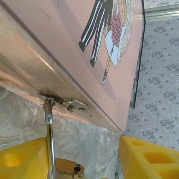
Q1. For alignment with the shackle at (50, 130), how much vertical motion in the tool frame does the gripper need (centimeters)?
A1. up 1.2 centimeters

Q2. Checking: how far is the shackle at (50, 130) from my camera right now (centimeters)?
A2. 8.7 centimeters

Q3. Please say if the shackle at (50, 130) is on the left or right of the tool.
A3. left

